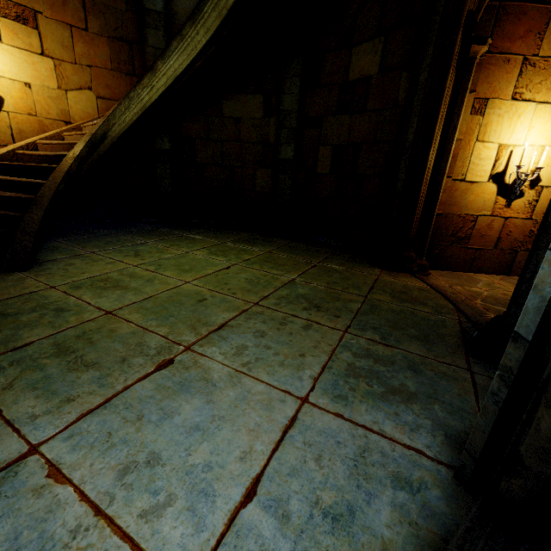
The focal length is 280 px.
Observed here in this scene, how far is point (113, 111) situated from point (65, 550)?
5631mm

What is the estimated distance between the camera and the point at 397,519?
131 cm

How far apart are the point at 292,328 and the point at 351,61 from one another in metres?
6.16

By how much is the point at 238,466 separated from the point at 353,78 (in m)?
7.17

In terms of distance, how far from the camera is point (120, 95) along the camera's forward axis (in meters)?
6.76

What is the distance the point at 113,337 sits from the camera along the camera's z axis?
8.24 feet

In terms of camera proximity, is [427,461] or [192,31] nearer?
[427,461]

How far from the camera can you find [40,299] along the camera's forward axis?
121 inches

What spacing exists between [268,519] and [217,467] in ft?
1.17

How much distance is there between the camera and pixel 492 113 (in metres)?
4.67

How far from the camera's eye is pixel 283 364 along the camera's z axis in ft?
7.63

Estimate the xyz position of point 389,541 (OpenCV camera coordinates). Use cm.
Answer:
(51, 118, 122)

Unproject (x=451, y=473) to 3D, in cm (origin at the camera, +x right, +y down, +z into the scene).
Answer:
(99, 111, 154)

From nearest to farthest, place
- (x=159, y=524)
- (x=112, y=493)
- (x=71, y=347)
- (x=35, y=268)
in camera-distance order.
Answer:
(x=159, y=524) → (x=112, y=493) → (x=71, y=347) → (x=35, y=268)

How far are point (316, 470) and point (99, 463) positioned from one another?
3.77 feet

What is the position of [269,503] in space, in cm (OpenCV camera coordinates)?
(-3, 110, 133)

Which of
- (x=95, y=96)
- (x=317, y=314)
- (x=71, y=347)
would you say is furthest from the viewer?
(x=95, y=96)

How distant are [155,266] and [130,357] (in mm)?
2383

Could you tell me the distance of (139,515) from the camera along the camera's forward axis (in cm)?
125

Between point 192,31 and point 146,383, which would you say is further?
point 192,31

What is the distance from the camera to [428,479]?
1501mm

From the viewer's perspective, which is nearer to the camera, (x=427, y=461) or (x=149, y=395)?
(x=427, y=461)

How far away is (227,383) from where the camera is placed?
207cm
